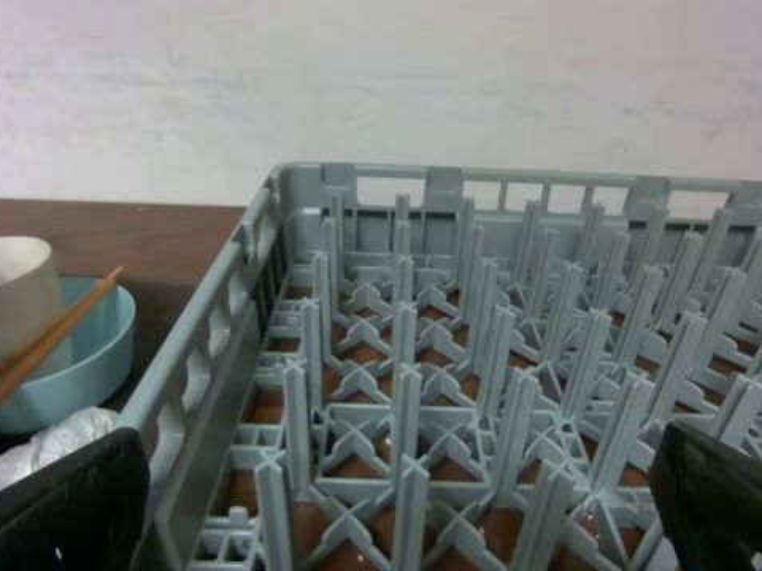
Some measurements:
In the pointing direction, the distance still to close between the jaws and the cup at pixel (5,308) is 0.175 m.
To reach the cup at pixel (5,308), the hand has to go left.
